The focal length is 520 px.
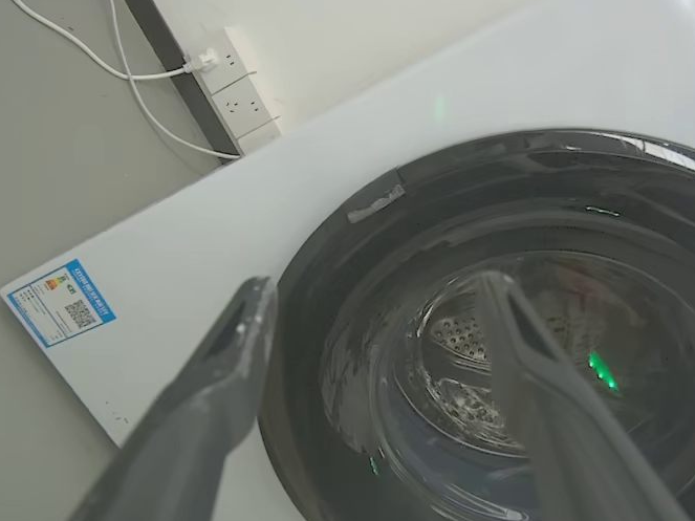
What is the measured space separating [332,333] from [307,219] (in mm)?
101

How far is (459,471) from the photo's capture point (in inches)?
20.97

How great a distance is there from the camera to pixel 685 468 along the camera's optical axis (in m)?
0.439

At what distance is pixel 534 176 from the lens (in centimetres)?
34.8

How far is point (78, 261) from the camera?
1.836ft

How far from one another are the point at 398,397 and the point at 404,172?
24.3 cm

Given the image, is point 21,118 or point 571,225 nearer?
point 571,225

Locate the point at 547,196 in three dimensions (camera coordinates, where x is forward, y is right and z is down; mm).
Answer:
(355, 142, -45)

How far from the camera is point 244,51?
3.350 feet

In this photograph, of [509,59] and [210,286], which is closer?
[509,59]

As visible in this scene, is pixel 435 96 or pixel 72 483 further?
pixel 72 483

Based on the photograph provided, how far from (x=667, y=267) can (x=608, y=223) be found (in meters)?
0.061

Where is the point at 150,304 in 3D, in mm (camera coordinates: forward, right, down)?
(540, -198, 44)

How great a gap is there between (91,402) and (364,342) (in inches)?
14.36

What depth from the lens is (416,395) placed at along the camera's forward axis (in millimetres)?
522

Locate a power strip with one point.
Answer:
(234,90)

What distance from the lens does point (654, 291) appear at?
1.272ft

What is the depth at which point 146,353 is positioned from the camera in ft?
1.865
